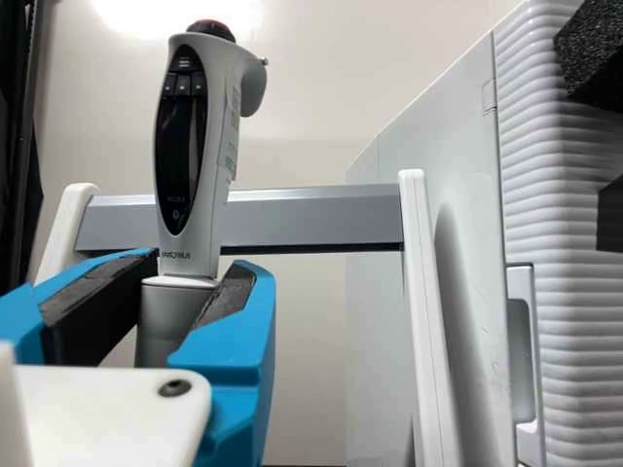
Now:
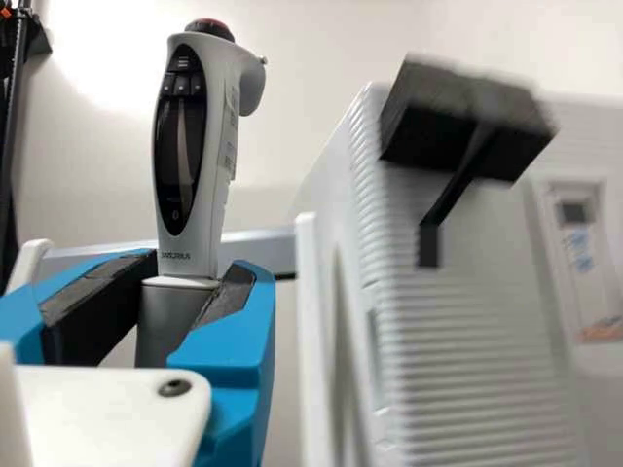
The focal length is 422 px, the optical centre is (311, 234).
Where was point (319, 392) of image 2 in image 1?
[441, 398]
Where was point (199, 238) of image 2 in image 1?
moved
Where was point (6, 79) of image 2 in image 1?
[27, 5]
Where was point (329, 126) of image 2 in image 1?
[380, 76]
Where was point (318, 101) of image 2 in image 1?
[369, 46]
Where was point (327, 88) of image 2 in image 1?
[380, 31]
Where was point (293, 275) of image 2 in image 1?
[396, 246]
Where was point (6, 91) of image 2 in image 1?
[27, 19]
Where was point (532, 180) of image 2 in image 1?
out of view
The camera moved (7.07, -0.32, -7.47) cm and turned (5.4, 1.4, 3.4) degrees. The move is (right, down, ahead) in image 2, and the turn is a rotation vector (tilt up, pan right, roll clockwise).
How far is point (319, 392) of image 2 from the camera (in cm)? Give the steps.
Match in image 1: (441, 398)
Lens distortion: small
Without the rotation = (441, 398) rotated by (-5.4, -1.4, -3.4) degrees = (446, 436)
Disparity in x = 446 − 319 = 127 px
Pixels from centre = 446 − 311 = 135 px
Depth = (focal length × move right − pixels from centre × move ahead) / disparity = (422 × 7.07 − 135 × (-7.47)) / 127 = (2983.54 − (-1008.45)) / 127 = 3991.99 / 127 = 31.4 cm
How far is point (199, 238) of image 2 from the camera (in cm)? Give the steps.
Match in image 1: it moved, so can't triangulate
Depth ≈ 12.9 cm
